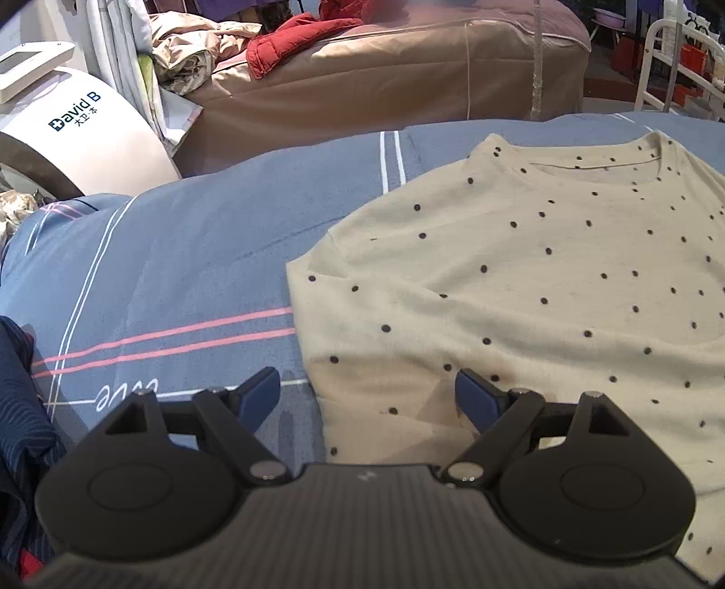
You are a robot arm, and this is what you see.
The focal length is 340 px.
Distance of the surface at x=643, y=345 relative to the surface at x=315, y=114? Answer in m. 0.892m
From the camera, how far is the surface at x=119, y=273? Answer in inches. 9.7in
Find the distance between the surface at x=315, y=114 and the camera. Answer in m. 0.810m
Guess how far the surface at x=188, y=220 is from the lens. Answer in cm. 26.3cm
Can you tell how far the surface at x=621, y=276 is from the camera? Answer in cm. 16.3cm
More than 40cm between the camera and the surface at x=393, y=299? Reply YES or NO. NO
